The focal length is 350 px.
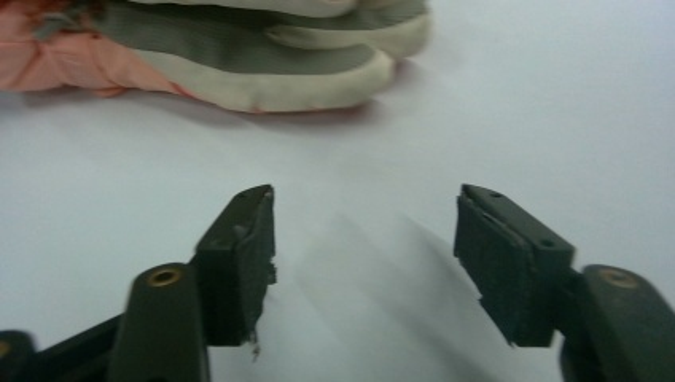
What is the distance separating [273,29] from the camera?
144 millimetres

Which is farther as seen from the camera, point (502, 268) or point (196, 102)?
point (196, 102)

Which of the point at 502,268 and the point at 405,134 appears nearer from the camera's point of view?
the point at 502,268

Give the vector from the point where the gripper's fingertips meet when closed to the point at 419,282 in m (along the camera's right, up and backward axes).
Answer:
(0.020, -0.025, -0.007)

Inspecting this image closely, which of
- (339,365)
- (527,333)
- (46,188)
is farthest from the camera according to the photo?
(46,188)

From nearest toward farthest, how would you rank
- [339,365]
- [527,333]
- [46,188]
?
[527,333] → [339,365] → [46,188]

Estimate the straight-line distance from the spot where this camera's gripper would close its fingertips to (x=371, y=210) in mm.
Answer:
22

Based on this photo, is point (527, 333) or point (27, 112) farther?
point (27, 112)

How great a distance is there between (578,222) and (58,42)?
225mm

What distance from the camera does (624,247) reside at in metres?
0.124

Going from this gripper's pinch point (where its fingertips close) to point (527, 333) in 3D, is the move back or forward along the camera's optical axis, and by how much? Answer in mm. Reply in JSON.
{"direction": "back", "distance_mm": 44}

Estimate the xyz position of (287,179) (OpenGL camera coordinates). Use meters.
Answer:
(-0.020, 0.005, -0.142)

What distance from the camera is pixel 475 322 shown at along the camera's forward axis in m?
0.113

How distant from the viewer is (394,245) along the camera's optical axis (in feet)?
0.414

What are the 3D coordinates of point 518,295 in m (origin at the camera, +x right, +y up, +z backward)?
(0.036, -0.021, -0.069)

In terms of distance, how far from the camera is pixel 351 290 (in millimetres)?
119

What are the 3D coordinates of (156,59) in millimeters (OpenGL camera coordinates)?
(-75, 55, -144)

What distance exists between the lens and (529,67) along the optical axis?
0.551 feet

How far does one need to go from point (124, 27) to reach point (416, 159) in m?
0.134

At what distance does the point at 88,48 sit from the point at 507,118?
18.6 centimetres

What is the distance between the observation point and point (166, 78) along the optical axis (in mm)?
150

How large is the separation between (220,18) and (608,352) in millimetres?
162

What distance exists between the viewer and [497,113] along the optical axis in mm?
154

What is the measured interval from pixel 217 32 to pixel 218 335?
0.124 metres

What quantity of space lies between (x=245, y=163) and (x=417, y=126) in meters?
0.076

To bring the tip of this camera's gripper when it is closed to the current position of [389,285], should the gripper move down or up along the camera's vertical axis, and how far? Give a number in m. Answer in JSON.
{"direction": "down", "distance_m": 0.026}

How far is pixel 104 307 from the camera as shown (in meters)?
0.119
